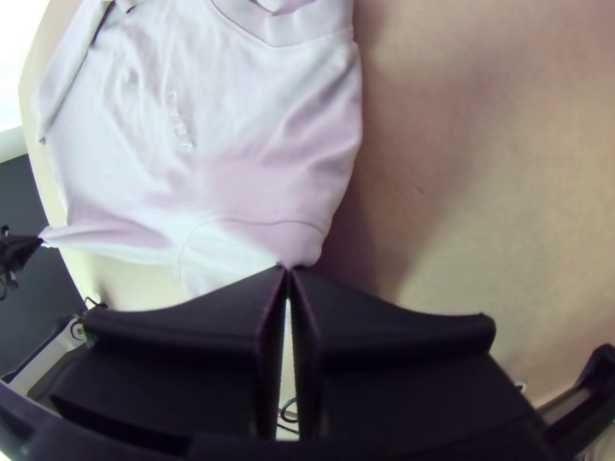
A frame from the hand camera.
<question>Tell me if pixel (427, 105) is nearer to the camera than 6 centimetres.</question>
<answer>No.</answer>
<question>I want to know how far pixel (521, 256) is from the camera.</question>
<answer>14.7 centimetres.</answer>
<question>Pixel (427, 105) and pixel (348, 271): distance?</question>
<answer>They're about 12.3 centimetres apart.</answer>
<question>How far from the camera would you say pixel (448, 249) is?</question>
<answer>It's about 16.8 centimetres away.</answer>
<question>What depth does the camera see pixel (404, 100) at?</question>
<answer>Depth: 14.1 centimetres.</answer>
